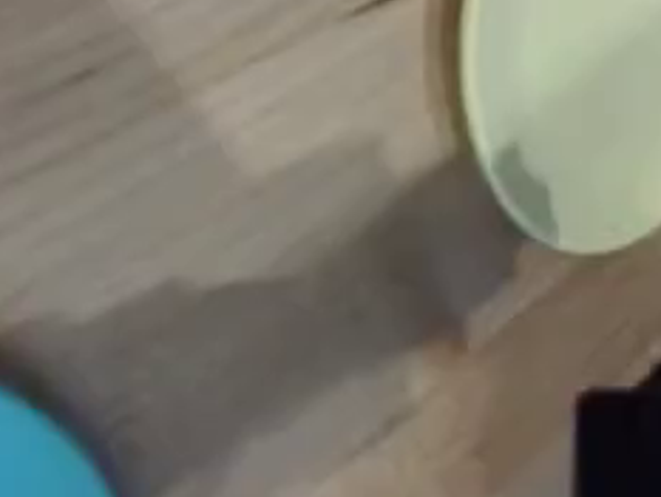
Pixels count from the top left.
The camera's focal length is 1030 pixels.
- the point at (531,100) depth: 25.1 cm.
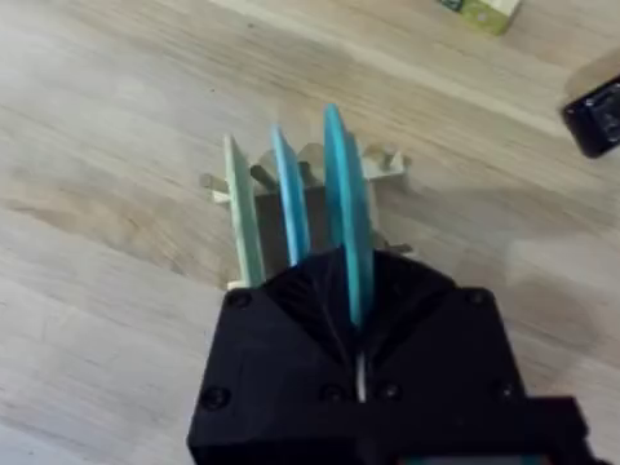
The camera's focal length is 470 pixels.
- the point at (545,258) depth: 31.4 cm.
